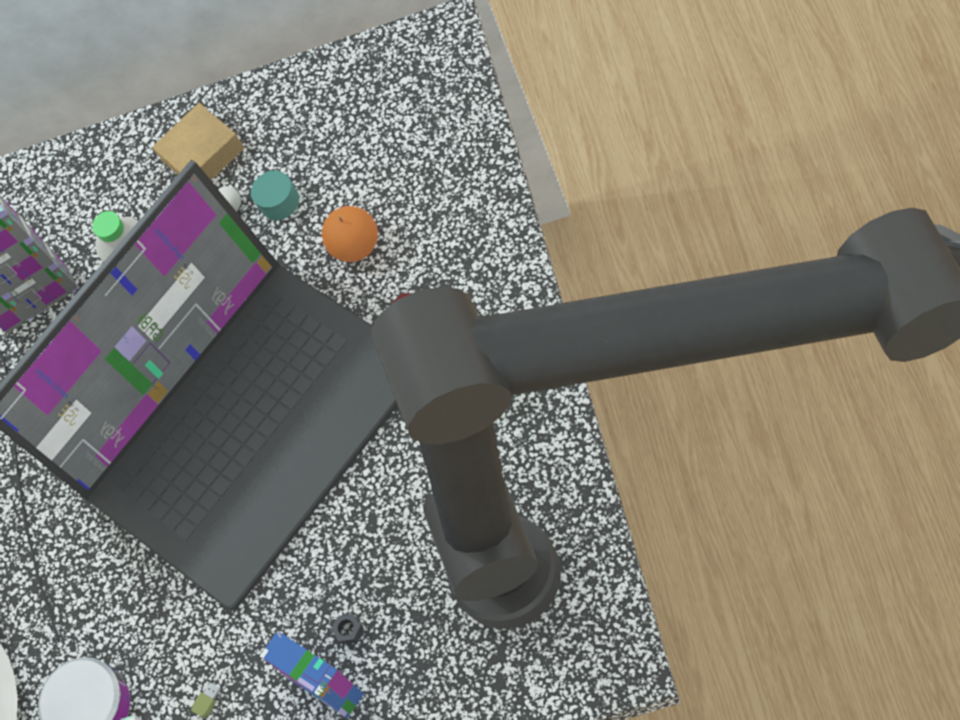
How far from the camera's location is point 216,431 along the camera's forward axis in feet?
6.141

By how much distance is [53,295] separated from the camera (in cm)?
199.0

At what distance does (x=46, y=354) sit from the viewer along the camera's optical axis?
1.745m

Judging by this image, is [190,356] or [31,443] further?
[190,356]

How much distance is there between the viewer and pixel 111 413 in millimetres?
1847

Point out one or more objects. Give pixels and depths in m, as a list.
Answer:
- nut (342, 623): 1.756 m
- laptop (200, 392): 1.897 m

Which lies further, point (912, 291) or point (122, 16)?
point (122, 16)

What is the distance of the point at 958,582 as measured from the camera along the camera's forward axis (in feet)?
7.468

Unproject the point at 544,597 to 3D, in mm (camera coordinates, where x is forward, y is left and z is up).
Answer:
(1695, -60, -223)

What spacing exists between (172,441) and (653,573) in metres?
0.764

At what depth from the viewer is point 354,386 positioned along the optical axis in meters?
1.857

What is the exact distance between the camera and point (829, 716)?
2244 millimetres

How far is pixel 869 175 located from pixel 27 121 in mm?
1154

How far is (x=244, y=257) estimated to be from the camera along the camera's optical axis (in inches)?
74.52

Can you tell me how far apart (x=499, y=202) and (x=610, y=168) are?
0.754 metres

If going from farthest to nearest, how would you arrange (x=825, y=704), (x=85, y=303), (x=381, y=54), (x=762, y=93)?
(x=762, y=93)
(x=825, y=704)
(x=381, y=54)
(x=85, y=303)

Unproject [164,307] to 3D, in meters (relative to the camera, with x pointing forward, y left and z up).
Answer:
(1.837, 0.320, 0.053)

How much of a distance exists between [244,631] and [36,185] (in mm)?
619
